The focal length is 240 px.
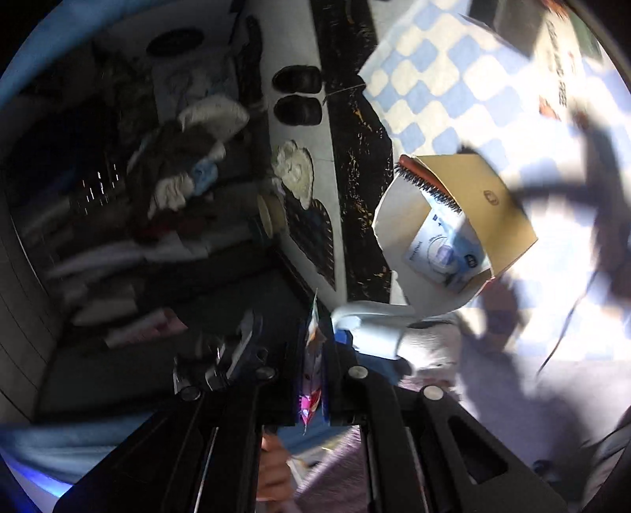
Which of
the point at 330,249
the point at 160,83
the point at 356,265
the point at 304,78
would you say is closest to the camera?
the point at 304,78

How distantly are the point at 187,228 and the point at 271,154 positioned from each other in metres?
0.681

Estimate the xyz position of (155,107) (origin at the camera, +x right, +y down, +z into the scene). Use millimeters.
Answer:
(-1268, -1294, 1369)

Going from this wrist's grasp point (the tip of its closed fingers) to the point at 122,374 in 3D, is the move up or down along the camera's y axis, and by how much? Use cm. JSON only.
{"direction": "down", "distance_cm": 61.1}

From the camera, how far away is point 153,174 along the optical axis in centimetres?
88.3

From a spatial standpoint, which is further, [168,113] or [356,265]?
[168,113]

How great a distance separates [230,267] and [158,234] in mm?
669

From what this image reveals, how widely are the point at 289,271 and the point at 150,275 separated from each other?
1.227m

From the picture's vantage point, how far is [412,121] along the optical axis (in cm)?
37.2

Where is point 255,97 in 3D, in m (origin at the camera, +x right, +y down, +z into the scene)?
(-0.300, -0.922, 1.077)

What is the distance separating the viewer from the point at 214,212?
5.438 feet

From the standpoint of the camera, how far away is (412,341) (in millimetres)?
385

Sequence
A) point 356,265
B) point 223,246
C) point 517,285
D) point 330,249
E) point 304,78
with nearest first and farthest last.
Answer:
point 517,285 → point 304,78 → point 356,265 → point 330,249 → point 223,246

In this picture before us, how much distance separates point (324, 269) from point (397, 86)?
34.64 inches

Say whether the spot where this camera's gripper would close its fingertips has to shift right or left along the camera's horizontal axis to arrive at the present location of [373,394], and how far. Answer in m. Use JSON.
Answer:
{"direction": "right", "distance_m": 0.018}

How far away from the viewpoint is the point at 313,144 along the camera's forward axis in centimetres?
79.3

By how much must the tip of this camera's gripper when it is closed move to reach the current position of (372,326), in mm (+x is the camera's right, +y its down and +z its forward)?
(110, 72, 291)

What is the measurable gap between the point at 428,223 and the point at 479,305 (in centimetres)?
21.1

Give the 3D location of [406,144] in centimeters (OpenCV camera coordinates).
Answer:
(19.3, -24.3, 41.6)

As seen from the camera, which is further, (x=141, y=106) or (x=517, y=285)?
(x=141, y=106)

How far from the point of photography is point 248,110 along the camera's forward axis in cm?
104.5

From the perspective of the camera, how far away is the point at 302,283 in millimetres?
1495

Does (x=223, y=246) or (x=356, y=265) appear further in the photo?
(x=223, y=246)

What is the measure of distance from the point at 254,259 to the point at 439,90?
5.572ft

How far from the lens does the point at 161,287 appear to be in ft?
5.373

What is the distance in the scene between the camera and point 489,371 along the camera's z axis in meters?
0.369

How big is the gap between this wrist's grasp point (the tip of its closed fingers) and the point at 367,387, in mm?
63
